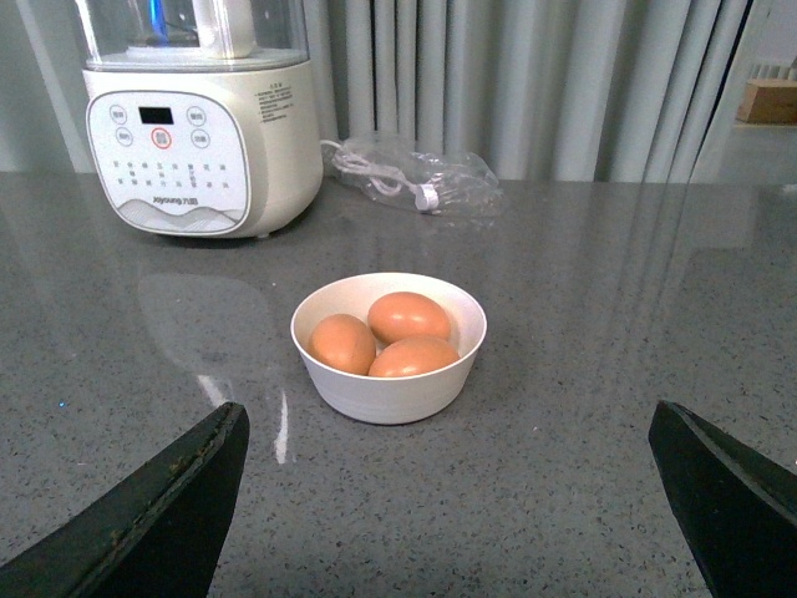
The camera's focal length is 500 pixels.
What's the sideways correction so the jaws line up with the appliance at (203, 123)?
0.181 m left
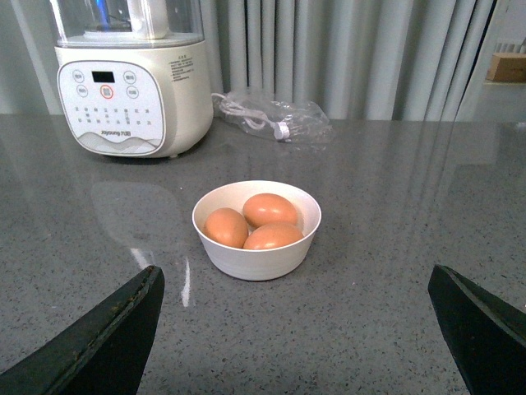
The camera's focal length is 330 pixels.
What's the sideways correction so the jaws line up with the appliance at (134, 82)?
0.181 m left
